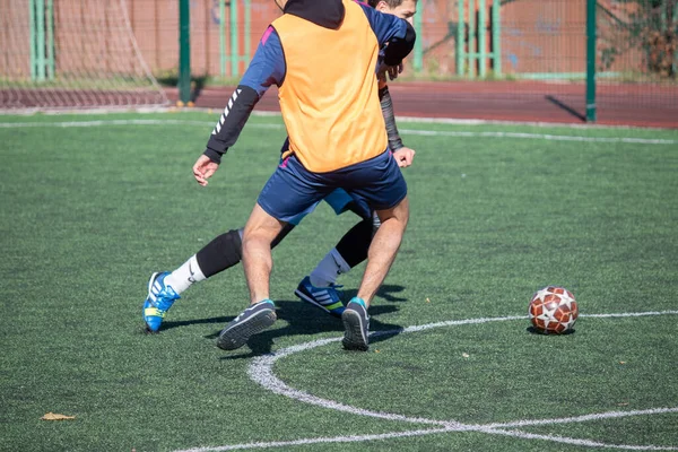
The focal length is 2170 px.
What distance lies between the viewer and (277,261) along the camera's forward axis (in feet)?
53.9

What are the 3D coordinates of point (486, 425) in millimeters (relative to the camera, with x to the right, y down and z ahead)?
(617, 834, 9077)

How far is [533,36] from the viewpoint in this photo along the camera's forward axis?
48305 millimetres

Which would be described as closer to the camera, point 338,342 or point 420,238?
point 338,342

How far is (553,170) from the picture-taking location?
24995mm

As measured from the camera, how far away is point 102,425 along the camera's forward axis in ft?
30.2

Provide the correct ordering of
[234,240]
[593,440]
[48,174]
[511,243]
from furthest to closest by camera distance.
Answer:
1. [48,174]
2. [511,243]
3. [234,240]
4. [593,440]

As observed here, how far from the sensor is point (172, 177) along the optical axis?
967 inches

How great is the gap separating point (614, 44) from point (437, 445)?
3799 centimetres

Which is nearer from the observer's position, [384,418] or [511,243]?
[384,418]

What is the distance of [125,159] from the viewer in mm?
27281

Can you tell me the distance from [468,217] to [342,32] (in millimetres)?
9178

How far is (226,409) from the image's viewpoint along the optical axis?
958cm

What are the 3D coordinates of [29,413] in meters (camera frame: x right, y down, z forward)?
(-1.36, 0.82, 9.53)

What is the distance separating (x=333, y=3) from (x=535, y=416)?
7.92ft

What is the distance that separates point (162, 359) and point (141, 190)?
38.6ft

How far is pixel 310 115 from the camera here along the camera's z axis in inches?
419

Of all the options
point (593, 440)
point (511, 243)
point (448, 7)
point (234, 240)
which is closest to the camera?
point (593, 440)

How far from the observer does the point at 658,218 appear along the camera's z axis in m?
19.3

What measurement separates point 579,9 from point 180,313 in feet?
116

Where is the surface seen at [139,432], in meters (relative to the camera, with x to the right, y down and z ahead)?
(-0.83, 0.86, 9.01)

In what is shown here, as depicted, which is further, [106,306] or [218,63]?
[218,63]

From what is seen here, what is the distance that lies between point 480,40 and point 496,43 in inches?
53.5
